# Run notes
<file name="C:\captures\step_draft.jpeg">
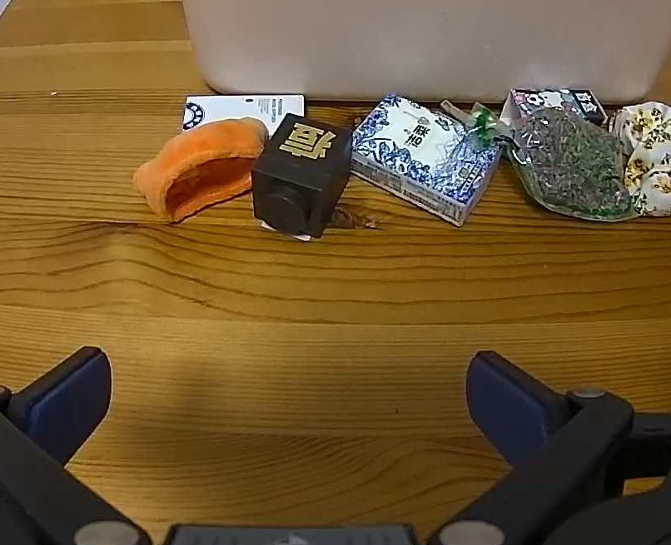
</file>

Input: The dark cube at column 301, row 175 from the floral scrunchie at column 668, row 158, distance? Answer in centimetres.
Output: 19.0 cm
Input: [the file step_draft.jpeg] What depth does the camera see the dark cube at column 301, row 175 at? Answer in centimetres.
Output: 25.0 cm
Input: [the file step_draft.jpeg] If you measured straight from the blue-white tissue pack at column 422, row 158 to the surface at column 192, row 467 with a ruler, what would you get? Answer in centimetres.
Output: 16.3 cm
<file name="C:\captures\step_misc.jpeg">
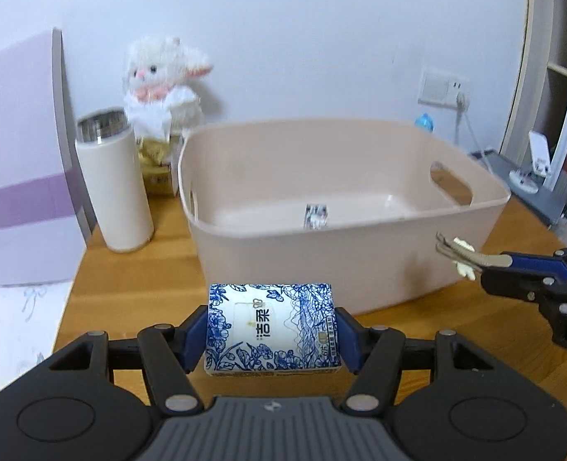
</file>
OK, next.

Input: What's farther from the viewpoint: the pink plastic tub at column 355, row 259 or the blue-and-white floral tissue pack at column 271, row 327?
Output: the pink plastic tub
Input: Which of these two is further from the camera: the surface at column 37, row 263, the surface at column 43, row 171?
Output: the surface at column 37, row 263
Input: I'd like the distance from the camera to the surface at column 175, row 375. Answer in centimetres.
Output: 6.9 cm
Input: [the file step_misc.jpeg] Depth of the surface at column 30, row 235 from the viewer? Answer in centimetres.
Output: 50.3 cm
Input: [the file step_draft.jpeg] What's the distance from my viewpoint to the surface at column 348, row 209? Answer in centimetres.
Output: 28.3 cm
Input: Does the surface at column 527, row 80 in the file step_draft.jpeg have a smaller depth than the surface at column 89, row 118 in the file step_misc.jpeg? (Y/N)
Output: N
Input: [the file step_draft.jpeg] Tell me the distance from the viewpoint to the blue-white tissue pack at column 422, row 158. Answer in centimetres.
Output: 27.4 cm
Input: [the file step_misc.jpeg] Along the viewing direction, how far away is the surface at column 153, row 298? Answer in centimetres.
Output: 27.4 cm
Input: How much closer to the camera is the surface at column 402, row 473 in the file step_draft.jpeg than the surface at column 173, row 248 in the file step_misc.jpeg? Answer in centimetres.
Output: 11.6 cm
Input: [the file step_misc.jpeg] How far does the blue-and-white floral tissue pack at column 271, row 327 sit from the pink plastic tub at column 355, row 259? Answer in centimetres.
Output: 8.7 cm
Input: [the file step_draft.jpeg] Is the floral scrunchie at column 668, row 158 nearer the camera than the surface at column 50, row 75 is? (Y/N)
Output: Y
